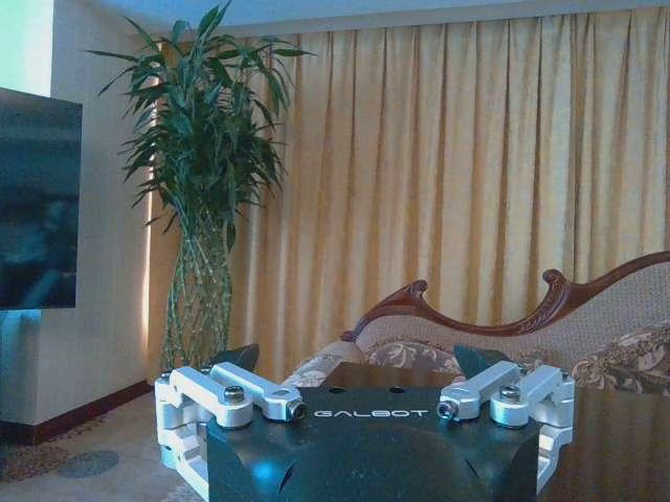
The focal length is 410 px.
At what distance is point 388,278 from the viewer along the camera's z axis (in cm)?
242.2

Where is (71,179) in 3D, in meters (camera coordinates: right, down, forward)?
(-1.216, -0.351, 1.868)

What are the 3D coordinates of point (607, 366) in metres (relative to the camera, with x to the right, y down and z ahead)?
(0.948, 0.389, 1.435)

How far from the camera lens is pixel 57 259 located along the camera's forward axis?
184.0 cm

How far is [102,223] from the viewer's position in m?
2.355

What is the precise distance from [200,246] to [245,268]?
692 mm

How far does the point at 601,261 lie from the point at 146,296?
275.4cm

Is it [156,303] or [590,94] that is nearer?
[590,94]

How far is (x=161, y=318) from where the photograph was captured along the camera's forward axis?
268.1cm

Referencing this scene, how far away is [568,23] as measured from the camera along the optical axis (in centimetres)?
219.6

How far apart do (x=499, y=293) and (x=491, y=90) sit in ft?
3.740

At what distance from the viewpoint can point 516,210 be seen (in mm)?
2239

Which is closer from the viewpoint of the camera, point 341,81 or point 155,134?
point 155,134

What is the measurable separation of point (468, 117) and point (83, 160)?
2.136 metres

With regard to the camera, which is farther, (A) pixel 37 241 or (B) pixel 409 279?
(B) pixel 409 279

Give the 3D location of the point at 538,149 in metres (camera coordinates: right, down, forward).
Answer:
(1.091, -0.582, 2.225)

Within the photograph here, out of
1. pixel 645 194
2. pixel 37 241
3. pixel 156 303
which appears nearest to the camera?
pixel 37 241

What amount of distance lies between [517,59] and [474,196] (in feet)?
2.585

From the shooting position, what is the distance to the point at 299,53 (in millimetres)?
1975

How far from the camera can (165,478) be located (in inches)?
69.78

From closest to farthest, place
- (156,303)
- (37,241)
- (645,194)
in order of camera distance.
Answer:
(37,241) < (645,194) < (156,303)

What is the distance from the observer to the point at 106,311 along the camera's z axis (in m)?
2.412

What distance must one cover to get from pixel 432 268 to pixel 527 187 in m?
0.667
